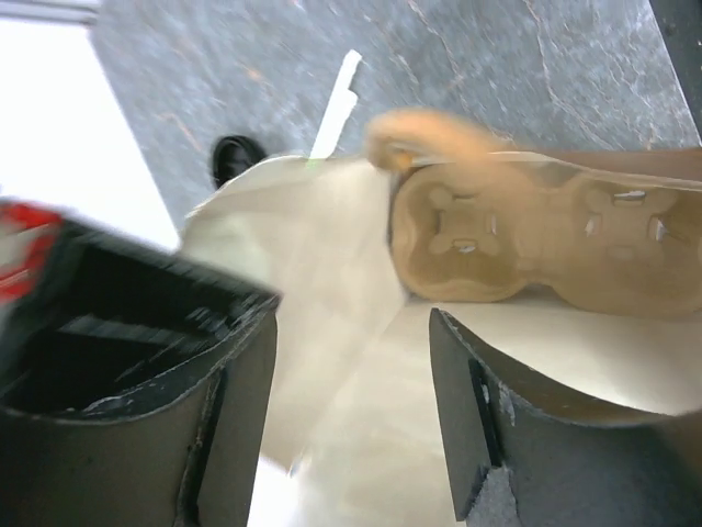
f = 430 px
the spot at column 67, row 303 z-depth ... 4 inches
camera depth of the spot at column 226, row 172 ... 23 inches
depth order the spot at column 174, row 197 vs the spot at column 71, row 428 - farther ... The spot at column 174, row 197
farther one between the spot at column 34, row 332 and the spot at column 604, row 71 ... The spot at column 604, row 71
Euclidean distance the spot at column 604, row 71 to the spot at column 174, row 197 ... 25 inches
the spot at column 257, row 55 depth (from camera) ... 20 inches
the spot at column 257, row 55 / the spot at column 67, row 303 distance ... 19 inches
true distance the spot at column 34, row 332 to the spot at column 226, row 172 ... 20 inches
